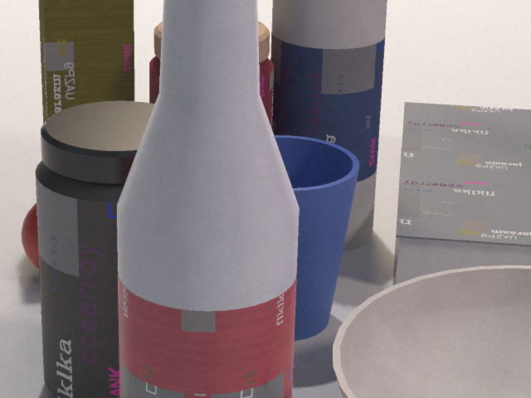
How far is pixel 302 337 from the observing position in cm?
65.6

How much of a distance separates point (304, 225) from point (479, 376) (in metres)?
0.102

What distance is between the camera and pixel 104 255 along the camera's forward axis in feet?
1.811

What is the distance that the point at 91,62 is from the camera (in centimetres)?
70.1

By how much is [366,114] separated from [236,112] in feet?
0.996

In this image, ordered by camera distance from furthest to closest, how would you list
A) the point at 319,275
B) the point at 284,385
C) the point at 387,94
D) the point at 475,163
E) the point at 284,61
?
the point at 387,94 > the point at 475,163 > the point at 284,61 > the point at 319,275 > the point at 284,385

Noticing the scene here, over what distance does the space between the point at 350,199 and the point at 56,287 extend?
0.487 ft

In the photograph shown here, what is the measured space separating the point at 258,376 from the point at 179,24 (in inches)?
4.67

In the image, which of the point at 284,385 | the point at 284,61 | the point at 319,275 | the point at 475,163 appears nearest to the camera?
the point at 284,385

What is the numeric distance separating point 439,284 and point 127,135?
158 millimetres

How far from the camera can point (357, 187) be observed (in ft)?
2.420

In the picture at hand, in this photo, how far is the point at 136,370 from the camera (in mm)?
455

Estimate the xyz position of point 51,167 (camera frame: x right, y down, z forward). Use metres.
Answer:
(-0.086, -0.012, 0.553)

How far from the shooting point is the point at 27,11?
1174 mm

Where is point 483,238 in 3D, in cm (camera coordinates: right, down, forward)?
(11.0, 2.0, 69.4)

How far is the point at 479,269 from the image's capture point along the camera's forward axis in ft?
2.031

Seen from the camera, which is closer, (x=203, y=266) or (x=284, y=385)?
(x=203, y=266)

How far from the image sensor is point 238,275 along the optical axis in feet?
1.421

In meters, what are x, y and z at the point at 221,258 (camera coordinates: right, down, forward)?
(-0.014, 0.018, 0.429)

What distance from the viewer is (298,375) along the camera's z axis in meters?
0.627

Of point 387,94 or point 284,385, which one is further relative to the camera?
point 387,94

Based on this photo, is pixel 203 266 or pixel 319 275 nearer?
pixel 203 266
